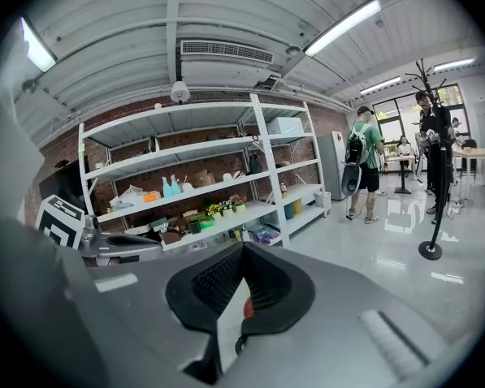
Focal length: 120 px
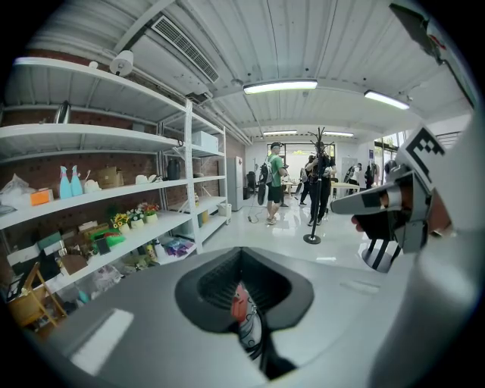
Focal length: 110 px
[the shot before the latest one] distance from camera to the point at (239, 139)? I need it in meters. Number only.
1.13
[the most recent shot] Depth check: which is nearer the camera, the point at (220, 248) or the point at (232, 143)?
point at (220, 248)
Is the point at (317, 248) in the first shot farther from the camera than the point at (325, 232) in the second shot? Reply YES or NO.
NO.
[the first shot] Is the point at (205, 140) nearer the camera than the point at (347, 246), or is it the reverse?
point at (347, 246)
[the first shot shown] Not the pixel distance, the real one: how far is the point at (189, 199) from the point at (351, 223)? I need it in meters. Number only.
2.29
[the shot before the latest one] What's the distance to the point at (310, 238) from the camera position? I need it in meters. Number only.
1.44
